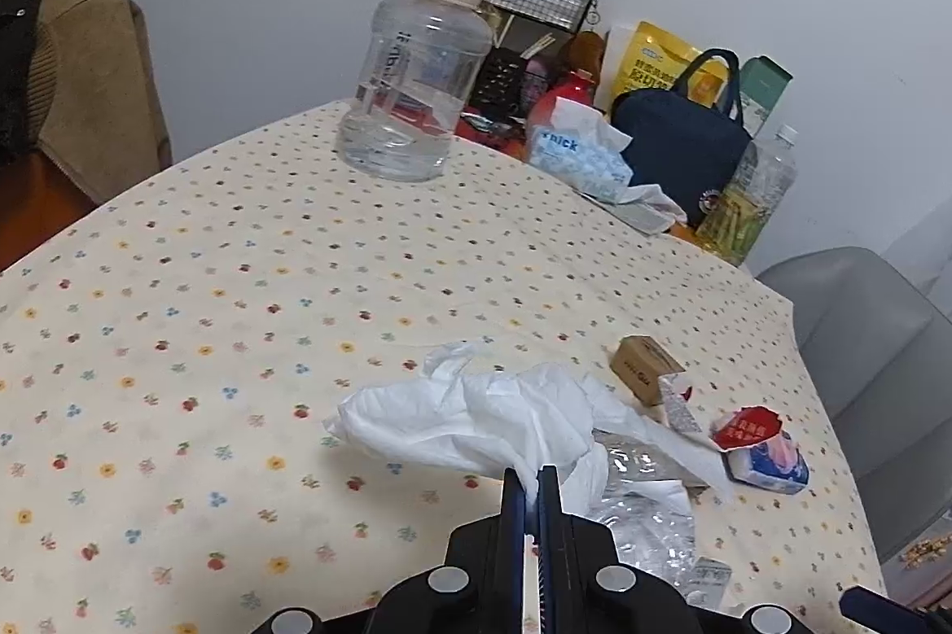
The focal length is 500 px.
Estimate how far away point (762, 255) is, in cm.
112.0
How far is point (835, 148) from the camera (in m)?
0.932
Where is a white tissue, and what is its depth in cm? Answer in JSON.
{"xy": [532, 420], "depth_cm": 13.5}
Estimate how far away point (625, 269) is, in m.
0.509
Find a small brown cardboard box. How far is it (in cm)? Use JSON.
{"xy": [640, 361], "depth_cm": 33.6}
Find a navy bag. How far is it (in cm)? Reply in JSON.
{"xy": [686, 148], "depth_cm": 68.9}
